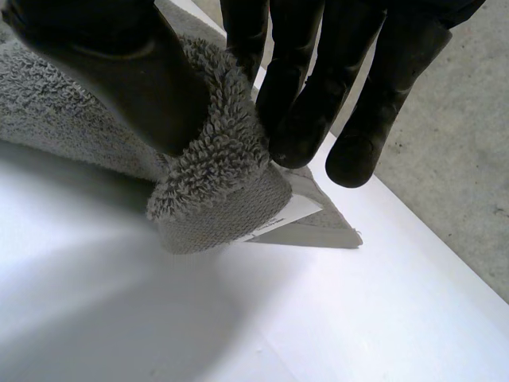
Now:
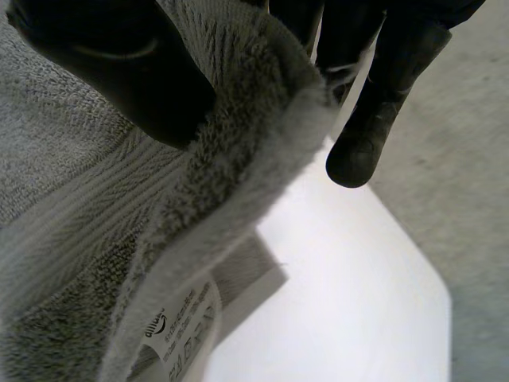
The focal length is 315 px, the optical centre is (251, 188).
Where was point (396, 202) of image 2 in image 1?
[475, 255]
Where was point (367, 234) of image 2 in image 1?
[463, 292]
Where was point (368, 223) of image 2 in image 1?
[457, 279]
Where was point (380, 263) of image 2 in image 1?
[489, 326]
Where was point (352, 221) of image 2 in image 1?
[445, 278]
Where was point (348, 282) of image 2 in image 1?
[475, 353]
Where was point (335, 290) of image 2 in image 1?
[468, 363]
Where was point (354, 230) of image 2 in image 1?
[450, 288]
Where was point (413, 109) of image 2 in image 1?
[481, 157]
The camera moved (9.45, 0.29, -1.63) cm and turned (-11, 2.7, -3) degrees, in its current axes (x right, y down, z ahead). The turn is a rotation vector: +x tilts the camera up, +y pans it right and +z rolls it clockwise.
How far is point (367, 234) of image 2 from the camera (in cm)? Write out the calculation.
Same point in image 1: (463, 292)
Lens distortion: small
Without the rotation = (463, 292) rotated by (11, -2.7, 3) degrees = (430, 236)
Parallax in x = 430 − 367 = 63 px
Pixels from centre = 430 − 251 = 179 px
Depth = (focal length × move right − pixels from centre × move ahead) / parallax = (315 × 9.45 − 179 × (-1.63)) / 63 = (2976.75 − (-291.77)) / 63 = 3268.52 / 63 = 51.9 cm
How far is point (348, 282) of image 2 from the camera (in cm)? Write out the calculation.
Same point in image 1: (475, 353)
Lens distortion: small
Without the rotation = (475, 353) rotated by (11, -2.7, 3) degrees = (431, 288)
Parallax in x = 431 − 348 = 83 px
Pixels from centre = 431 − 251 = 180 px
Depth = (focal length × move right − pixels from centre × move ahead) / parallax = (315 × 9.45 − 180 × (-1.63)) / 83 = (2976.75 − (-293.4)) / 83 = 3270.15 / 83 = 39.4 cm
